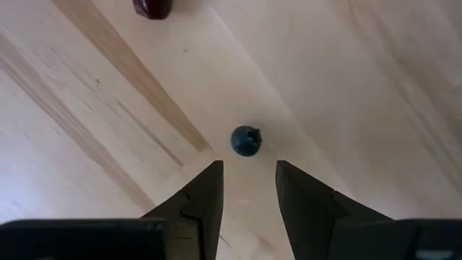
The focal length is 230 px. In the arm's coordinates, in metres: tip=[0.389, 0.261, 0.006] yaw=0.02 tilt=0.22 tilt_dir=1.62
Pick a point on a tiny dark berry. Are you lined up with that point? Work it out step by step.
Tiny dark berry: at (245, 141)
Spot straight below the gripper: (251, 164)
Error right in the picture ≈ -0.004 m
Error up in the picture ≈ 0.014 m
Picture right, in the arm's axes = (cos(yaw), sin(yaw)) = (cos(0.02), sin(0.02)) = (1.000, 0.020)
Picture up, in the arm's axes = (-sin(yaw), cos(yaw)) = (-0.020, 1.000)
Move = error right * picture right + error up * picture up = -0.004 * (1.000, 0.020) + 0.014 * (-0.020, 1.000) = (-0.004, 0.014) m
Target = tip + move = (0.389, 0.261) + (-0.004, 0.014) = (0.385, 0.275) m
Distance to move = sqrt((-0.004)^2 + 0.014^2) = 0.015 m
Lined up (within 0.02 m)? 0.015 < 0.02, so yes
